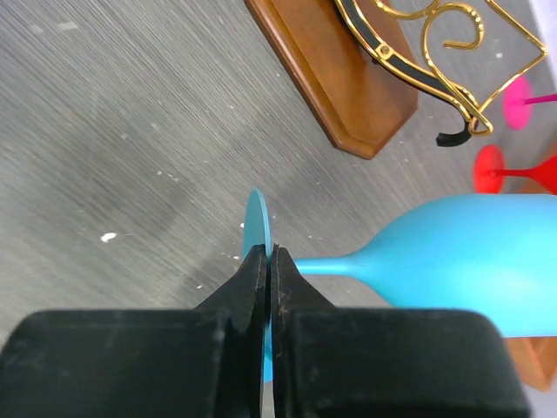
Is pixel (x=336, y=193) located more distant from the camera compared to pixel (x=539, y=393)? Return a boolean. false
Give me the range from the camera to pixel (x=516, y=298). 148 millimetres
Under 400 millimetres from the camera, pixel (x=227, y=40)? Return a boolean. true
Pixel (x=80, y=353) is how far from pixel (x=540, y=388)? 700 millimetres
Tell me how far it is between pixel (x=539, y=393) and pixel (x=404, y=100). 527 millimetres
What's the distance from my viewpoint to pixel (x=404, y=100)? 346 millimetres
Estimate depth: pixel (x=540, y=388). 522 millimetres
